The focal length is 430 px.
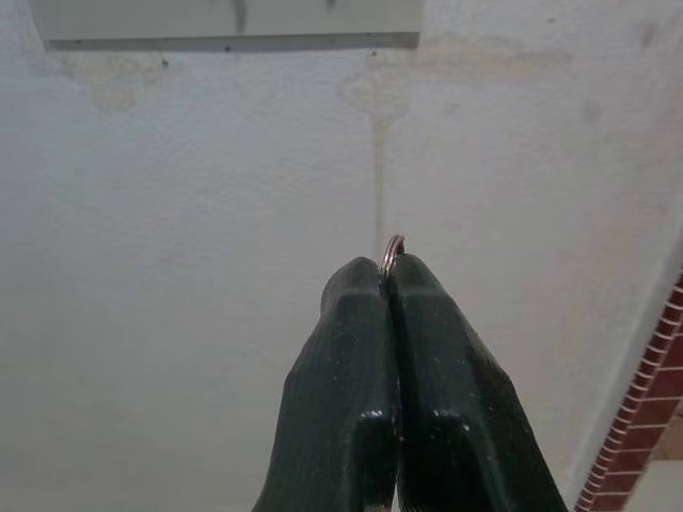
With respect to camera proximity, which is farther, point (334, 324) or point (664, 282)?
point (664, 282)

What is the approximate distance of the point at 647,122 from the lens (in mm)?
360

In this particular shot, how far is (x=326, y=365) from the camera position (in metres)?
0.062

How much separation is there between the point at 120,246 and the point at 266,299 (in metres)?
0.150

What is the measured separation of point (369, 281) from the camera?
0.081 meters

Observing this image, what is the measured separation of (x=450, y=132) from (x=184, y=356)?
36.8 centimetres

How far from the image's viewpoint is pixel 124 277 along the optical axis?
1.431ft

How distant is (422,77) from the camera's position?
0.343 meters

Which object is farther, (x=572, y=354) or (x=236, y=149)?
(x=572, y=354)

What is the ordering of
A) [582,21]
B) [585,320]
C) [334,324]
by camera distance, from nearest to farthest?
[334,324]
[582,21]
[585,320]

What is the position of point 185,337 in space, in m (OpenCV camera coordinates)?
(-0.171, 0.096, 0.473)

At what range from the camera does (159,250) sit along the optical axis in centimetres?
42.1

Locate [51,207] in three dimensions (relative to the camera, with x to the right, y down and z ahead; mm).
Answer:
(-268, -40, 398)

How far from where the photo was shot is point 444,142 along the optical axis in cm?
36.8

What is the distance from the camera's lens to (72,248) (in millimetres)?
420

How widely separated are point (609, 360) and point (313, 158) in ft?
1.319

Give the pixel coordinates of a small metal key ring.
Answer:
(392,251)

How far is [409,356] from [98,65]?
374mm
